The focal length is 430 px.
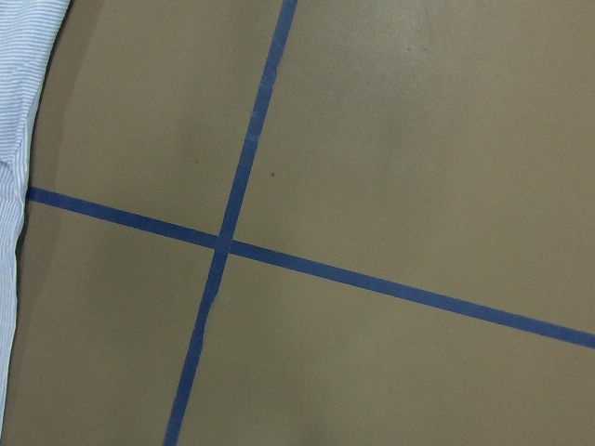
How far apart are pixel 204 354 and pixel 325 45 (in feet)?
0.772

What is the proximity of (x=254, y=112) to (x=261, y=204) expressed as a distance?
0.065 m

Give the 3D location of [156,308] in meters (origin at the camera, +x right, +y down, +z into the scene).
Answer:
(-0.101, 0.062, 0.306)

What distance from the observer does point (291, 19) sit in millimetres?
302

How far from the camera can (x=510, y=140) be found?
1.000 feet

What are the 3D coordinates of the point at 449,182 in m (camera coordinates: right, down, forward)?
(0.107, -0.028, 0.305)

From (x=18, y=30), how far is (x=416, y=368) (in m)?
0.361

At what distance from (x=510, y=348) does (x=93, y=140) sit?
13.06 inches

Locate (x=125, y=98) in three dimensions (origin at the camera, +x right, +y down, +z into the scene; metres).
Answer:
(-0.121, -0.086, 0.302)

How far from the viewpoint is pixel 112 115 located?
0.991ft

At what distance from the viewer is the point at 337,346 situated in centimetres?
30.7

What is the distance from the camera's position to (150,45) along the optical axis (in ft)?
0.989

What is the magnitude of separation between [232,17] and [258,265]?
0.176 m

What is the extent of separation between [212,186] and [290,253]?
7.3 cm

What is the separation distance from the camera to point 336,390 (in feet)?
1.011

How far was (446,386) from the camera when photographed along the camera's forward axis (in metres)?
0.309

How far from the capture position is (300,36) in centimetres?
30.2

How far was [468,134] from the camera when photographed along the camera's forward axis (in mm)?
305
